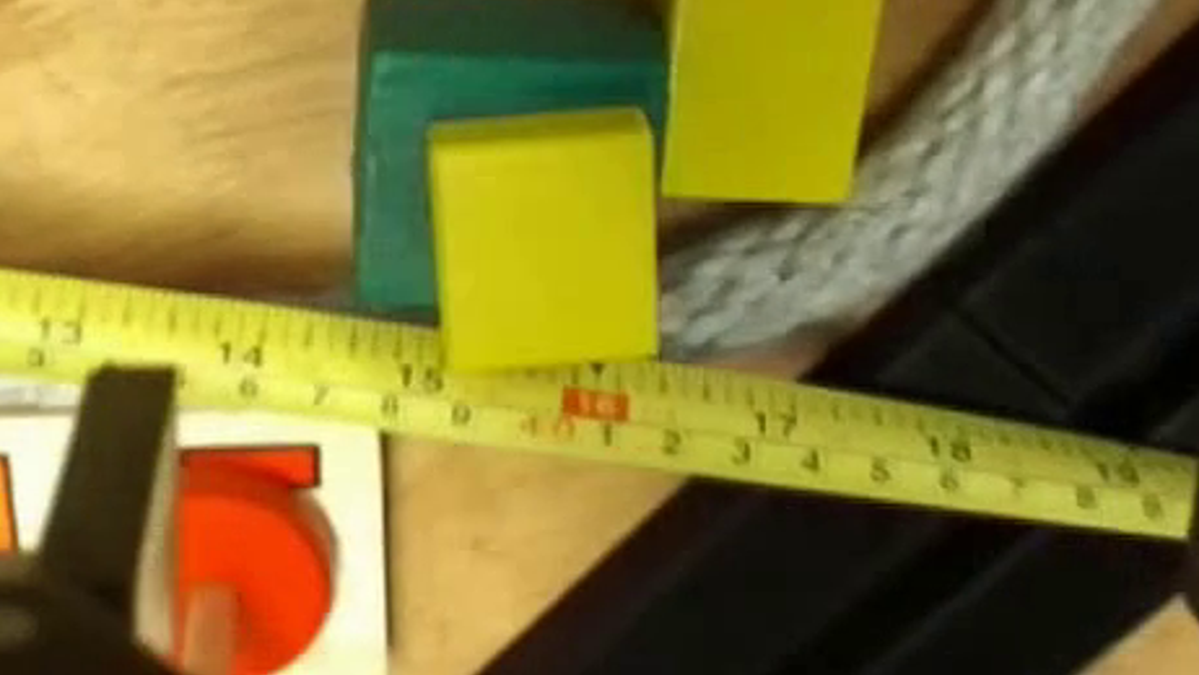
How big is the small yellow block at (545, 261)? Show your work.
Actual size ≈ 3.3 cm
Opposite edges: (535, 117), (553, 366)
Size in the image = √((553 − 535)² + (366 − 117)²) = 250 px
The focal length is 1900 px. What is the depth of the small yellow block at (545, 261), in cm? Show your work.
Distance = focal length × actual size ÷ size in the image = 1900 × 3.3 ÷ 250 = 25.1 cm
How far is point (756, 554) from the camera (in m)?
0.293
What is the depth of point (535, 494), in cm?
30.6
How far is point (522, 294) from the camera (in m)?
0.244
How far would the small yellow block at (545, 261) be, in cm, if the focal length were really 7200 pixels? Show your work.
Distance = focal length × actual size ÷ size in the image = 7200 × 3.3 ÷ 250 = 95.0 cm
